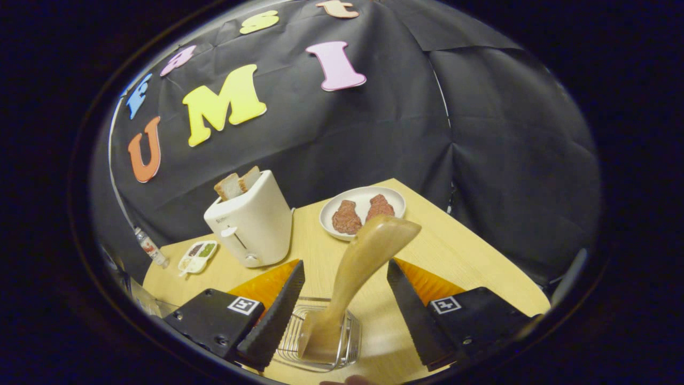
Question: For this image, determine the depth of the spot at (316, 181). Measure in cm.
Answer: 62.0

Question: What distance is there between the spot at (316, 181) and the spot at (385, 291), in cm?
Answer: 49.4

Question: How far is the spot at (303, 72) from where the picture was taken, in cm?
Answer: 46.4

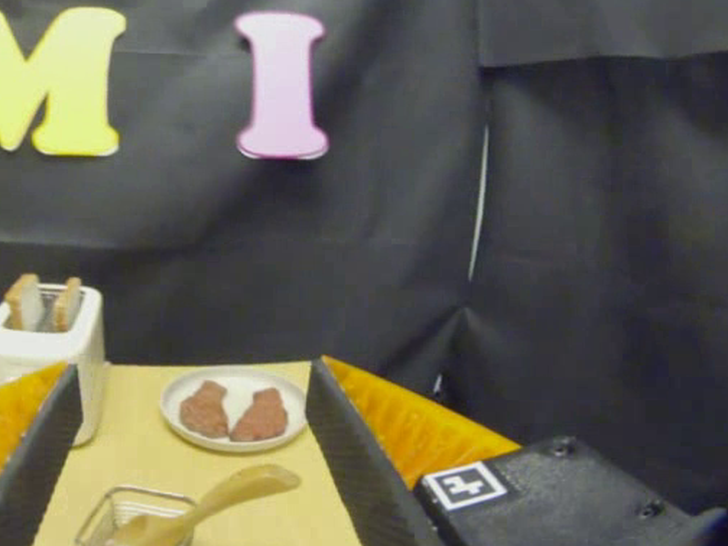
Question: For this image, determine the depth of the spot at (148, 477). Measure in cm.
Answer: 43.0

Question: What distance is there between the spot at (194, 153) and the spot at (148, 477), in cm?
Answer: 58.4

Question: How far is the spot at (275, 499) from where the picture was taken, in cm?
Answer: 44.6

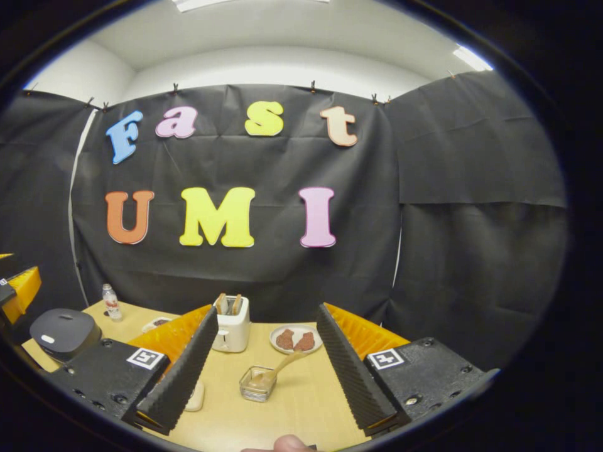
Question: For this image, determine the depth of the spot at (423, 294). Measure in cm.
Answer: 78.9

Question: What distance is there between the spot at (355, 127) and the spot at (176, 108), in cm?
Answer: 104.5

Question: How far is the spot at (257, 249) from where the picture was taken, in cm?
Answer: 90.8

